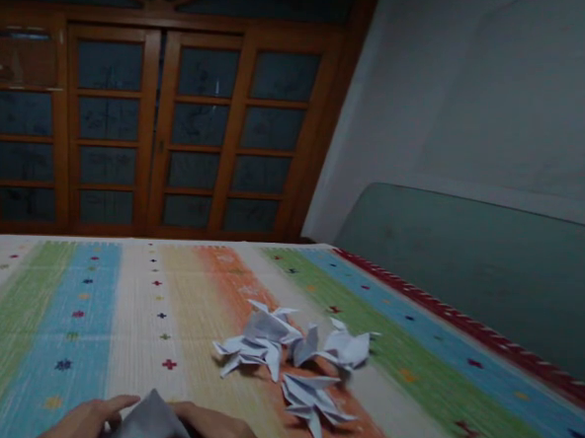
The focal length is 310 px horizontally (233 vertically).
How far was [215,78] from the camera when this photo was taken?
1973 mm

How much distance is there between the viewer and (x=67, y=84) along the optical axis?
150.5cm

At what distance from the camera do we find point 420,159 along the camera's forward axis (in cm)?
202.4

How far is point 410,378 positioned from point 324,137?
7.154 feet

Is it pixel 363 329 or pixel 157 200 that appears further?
pixel 157 200

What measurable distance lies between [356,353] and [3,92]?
2.32 metres

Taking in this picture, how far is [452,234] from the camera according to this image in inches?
75.64

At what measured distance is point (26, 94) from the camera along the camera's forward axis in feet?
4.60

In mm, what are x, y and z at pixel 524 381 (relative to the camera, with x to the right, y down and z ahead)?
(315, 324, 686)

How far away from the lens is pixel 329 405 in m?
0.45

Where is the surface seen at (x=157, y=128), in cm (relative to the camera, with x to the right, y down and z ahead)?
(-85.1, -81.9, 190.5)

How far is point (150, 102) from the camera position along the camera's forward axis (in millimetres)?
1787

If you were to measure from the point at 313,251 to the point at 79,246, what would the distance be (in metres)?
0.70

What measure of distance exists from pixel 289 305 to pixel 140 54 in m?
2.02

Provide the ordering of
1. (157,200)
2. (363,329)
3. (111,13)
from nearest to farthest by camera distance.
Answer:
1. (363,329)
2. (111,13)
3. (157,200)

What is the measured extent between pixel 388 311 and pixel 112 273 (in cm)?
58.7

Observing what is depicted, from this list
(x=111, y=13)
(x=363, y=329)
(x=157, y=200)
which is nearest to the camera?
(x=363, y=329)

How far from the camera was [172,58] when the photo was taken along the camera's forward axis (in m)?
1.72

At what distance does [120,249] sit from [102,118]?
1.59 metres

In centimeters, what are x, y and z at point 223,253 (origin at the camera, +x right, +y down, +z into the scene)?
(-18.4, 13.0, 87.8)

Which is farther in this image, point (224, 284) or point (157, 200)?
point (157, 200)

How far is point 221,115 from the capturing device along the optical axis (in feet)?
6.91
